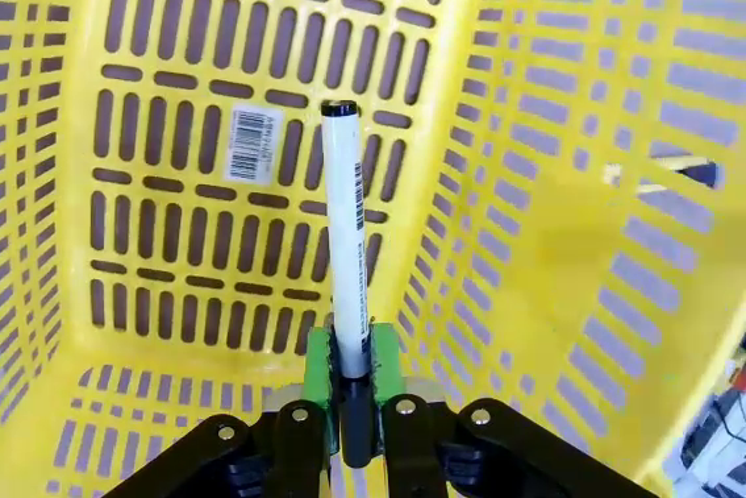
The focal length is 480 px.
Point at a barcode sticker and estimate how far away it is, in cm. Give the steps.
Pixel: (254, 142)
Endpoints: (246, 182), (259, 106)
Size in the image = sqrt((259 - 246)^2 + (182 - 106)^2) = 77 px
Actual size ≈ 3.9 cm
Depth = focal length * actual size / size in the image = 480 * 3.9 / 77 = 24.3 cm
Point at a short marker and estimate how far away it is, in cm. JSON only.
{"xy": [346, 224], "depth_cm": 12.4}
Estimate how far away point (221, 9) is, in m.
0.209
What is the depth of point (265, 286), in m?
0.265
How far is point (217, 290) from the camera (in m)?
0.262
